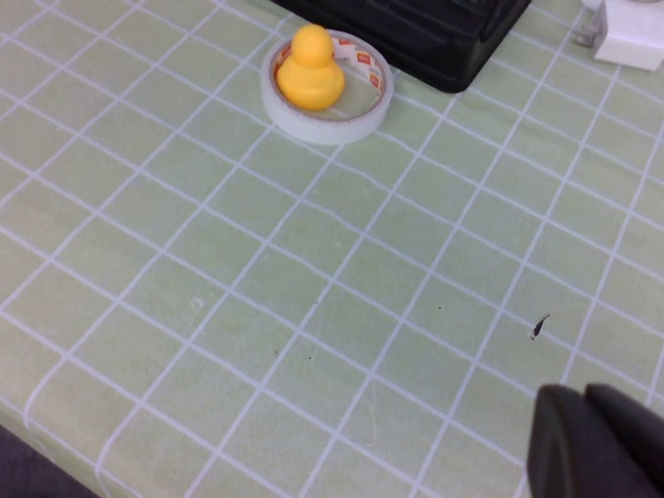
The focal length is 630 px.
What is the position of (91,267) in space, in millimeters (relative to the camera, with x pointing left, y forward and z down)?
(138, 367, 2)

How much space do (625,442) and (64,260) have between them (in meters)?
0.34

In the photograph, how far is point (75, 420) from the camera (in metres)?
0.33

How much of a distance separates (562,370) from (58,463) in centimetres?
28.5

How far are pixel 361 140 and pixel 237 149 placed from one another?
86 mm

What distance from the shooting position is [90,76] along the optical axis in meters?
0.44

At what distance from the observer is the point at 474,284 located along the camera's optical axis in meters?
0.39

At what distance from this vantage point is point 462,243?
1.328ft

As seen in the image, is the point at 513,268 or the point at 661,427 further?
the point at 513,268

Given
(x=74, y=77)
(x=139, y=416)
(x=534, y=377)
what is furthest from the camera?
(x=74, y=77)

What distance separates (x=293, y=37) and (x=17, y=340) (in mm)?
259

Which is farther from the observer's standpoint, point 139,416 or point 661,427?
point 139,416

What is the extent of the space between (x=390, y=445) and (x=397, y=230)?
13.7cm

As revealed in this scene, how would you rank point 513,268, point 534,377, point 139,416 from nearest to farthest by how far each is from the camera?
point 139,416, point 534,377, point 513,268

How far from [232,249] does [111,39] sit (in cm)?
19.6

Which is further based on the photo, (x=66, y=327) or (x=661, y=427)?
(x=66, y=327)

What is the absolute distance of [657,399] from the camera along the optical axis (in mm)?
367

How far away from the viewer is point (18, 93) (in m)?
0.42

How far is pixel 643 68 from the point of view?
505 mm

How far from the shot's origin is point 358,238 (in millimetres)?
398

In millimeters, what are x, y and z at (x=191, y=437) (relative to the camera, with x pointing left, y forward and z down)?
(71, 326, 89)

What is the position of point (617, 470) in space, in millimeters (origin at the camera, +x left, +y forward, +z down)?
(-40, 87, 28)

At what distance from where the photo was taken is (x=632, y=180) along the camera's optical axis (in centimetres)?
44.8
